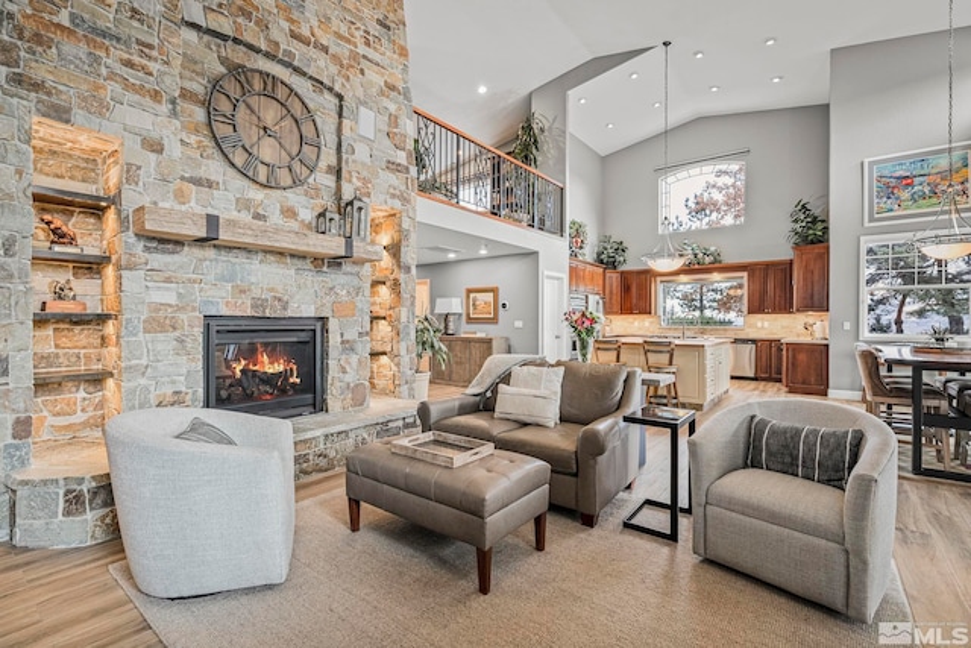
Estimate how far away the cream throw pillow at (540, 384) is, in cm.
362.7
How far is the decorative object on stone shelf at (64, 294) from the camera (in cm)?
317.8
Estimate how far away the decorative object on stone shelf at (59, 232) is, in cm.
314.5
